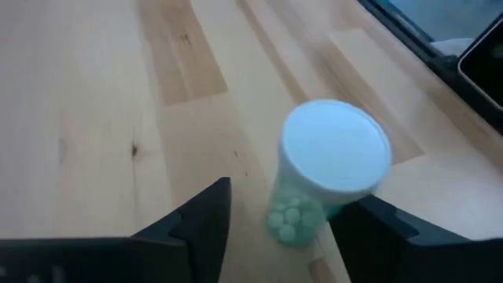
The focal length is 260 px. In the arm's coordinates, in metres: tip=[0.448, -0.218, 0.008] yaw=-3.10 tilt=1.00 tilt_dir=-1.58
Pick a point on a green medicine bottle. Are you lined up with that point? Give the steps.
Green medicine bottle: at (318, 185)
Where the gripper would land if lowered straight down: (275, 195)
Gap right in the image ≈ 0.000 m
Gap up in the image ≈ -0.025 m (measured in the arm's xy plane; from this camera angle, the point appears above the landing spot)
Image right, in the arm's axes = (cos(yaw), sin(yaw)) = (cos(-3.10), sin(-3.10)) = (-0.999, -0.042)
Image up, in the arm's axes = (-sin(yaw), cos(yaw)) = (0.042, -0.999)
Move = gap right * image right + gap up * image up = 0.000 * (-0.999, -0.042) + (-0.025) * (0.042, -0.999) = (-0.001, 0.025) m
New position = tip + move = (0.448, -0.218) + (-0.001, 0.025) = (0.447, -0.193) m
Distance to move = sqrt((-0.001)^2 + 0.025^2) = 0.025 m
Lined up (within 0.02 m)? 0.025 >= 0.02, so no
